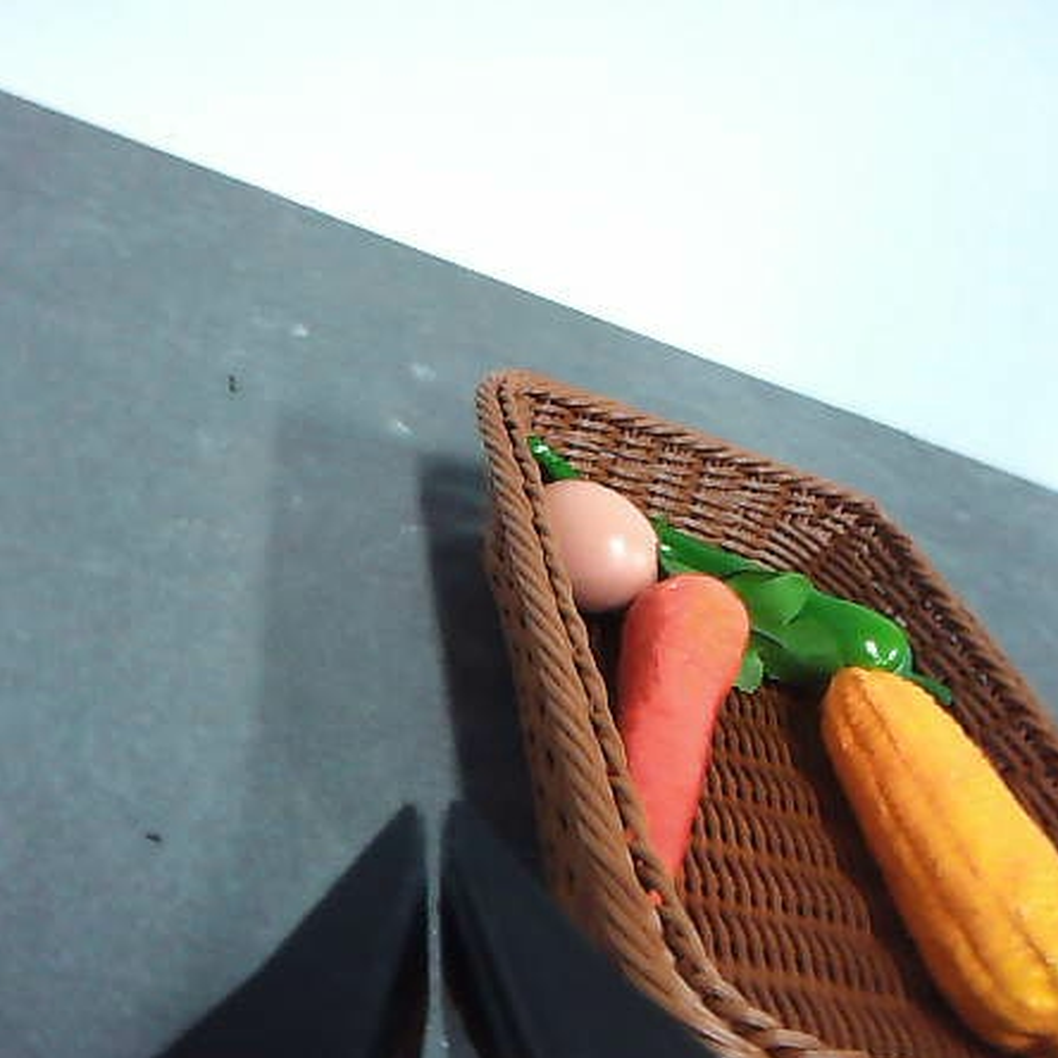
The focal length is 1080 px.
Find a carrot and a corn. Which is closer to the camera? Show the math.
Carrot: pixel (685, 625), depth ~ 33.9 cm
Corn: pixel (1028, 954), depth ~ 27.3 cm
Comparison: 27.3 < 33.9
Closer to the camera: corn
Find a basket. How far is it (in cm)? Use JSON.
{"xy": [775, 947], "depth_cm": 29.3}
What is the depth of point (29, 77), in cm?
63.8
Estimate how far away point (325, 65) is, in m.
0.647
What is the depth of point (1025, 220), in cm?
74.0
